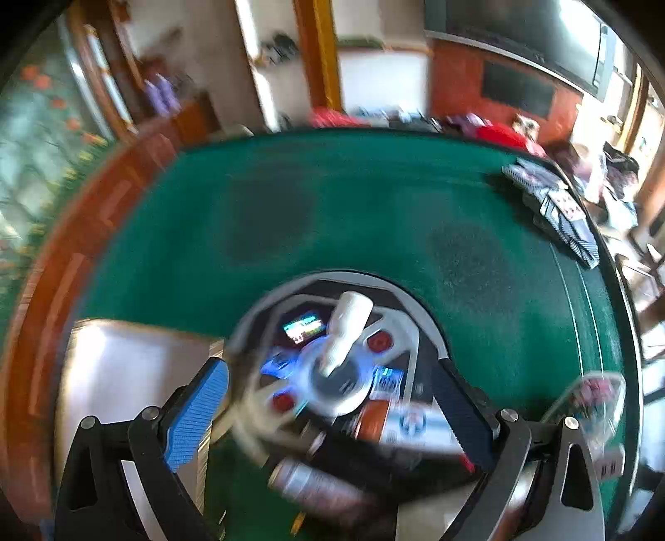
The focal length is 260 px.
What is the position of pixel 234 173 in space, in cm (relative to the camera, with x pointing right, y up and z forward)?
(-15.0, 18.3, 36.2)

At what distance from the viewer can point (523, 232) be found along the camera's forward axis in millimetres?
245

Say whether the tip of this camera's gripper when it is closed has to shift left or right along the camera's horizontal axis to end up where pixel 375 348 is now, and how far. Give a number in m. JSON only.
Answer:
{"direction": "right", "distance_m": 0.037}

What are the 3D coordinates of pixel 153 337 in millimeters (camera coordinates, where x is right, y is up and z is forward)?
(-176, -50, 211)

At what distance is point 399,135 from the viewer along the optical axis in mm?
370

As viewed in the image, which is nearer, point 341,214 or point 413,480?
point 413,480

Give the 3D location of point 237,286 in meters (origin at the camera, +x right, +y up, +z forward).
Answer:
(-0.092, 0.001, 0.249)

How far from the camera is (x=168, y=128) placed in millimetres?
915

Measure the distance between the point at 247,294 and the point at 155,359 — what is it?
4.77 inches

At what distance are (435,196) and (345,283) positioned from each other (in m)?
0.17

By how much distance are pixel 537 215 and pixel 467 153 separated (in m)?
0.16

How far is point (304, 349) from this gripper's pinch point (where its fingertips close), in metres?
0.08

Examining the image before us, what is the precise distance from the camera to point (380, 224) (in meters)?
0.27

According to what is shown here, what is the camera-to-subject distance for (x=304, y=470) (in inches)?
6.16

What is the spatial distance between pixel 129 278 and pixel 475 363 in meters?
0.42

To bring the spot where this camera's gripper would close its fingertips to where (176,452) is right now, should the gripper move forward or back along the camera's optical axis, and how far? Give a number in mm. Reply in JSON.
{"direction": "back", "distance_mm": 72}

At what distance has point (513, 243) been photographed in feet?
0.78

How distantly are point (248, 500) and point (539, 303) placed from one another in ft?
1.07

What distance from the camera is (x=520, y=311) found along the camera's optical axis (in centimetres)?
19.9

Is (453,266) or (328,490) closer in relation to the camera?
(328,490)

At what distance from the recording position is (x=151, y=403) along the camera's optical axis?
0.18 meters

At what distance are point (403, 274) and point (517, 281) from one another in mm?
129

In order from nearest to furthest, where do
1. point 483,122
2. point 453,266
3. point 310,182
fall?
1. point 453,266
2. point 310,182
3. point 483,122

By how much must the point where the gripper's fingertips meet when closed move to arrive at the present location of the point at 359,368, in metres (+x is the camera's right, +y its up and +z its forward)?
(0.024, -0.027, 0.065)

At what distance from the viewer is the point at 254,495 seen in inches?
5.77

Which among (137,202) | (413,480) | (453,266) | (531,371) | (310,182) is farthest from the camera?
(137,202)

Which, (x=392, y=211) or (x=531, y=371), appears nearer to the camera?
(x=531, y=371)
